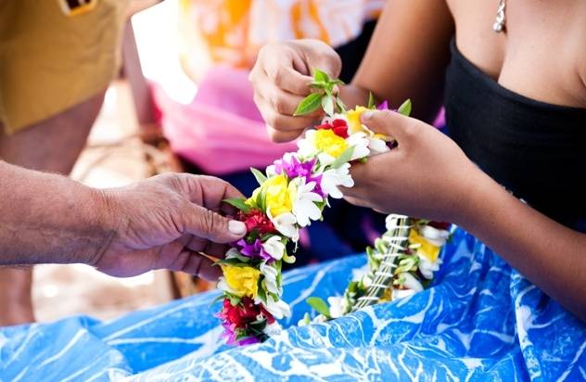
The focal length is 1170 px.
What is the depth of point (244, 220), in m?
1.356
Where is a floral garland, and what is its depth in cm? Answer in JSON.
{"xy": [291, 210], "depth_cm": 132.0}
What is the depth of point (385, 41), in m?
1.650
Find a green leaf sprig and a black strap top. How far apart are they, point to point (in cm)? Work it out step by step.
Green leaf sprig: pixel (322, 95), depth ~ 138.6 cm
Black strap top: pixel (519, 141), depth ~ 141.2 cm
Gap across the image ~ 24.4 cm
Depth gap = 141.2 - 138.6 = 2.6 cm
Distance = sqrt(gap across the image**2 + depth gap**2) = sqrt(24.4**2 + 2.6**2) = 24.5 cm
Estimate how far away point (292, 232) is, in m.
1.322
